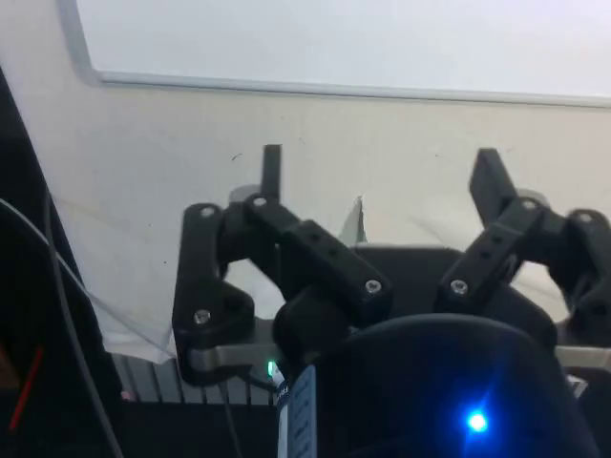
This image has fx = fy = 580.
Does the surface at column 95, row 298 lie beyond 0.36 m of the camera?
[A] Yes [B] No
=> [A] Yes
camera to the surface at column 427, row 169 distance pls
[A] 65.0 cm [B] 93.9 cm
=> [A] 65.0 cm
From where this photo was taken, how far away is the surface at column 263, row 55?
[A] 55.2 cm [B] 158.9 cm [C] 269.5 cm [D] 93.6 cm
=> [A] 55.2 cm
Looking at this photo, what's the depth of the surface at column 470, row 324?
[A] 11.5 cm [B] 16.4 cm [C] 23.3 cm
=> [A] 11.5 cm
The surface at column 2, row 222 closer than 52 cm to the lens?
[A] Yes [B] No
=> [B] No
